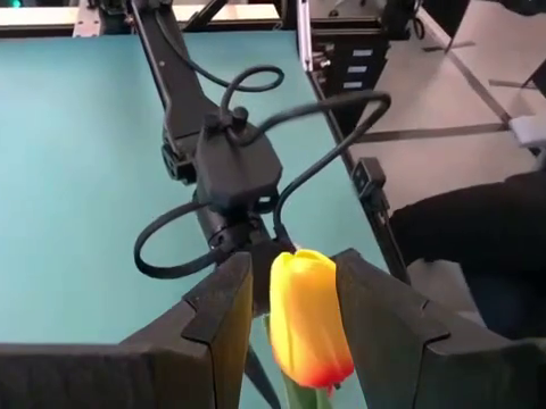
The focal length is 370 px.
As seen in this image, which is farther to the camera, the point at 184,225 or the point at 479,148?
the point at 479,148

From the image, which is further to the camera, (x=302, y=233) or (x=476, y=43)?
(x=476, y=43)

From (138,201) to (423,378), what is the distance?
19.69 inches

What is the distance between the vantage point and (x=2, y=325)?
0.392 metres

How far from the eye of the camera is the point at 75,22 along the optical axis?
0.751 meters

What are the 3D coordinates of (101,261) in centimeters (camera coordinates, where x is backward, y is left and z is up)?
(-45.0, 21.3, -7.1)

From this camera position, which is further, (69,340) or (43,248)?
(43,248)

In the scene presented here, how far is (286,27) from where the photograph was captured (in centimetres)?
78.5

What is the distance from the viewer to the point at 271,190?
0.918 feet

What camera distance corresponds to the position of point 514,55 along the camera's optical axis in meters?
2.623

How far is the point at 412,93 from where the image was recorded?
2211 mm

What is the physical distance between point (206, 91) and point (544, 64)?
8.462 feet

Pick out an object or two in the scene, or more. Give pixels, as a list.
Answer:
- yellow tulip [305, 316]

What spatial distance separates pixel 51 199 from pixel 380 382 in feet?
1.761

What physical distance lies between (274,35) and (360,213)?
1.531ft

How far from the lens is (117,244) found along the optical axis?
1.532 feet

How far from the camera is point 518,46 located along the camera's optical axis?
270.6 centimetres

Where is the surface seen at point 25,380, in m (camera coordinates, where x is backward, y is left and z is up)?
(-0.035, 0.024, -0.017)
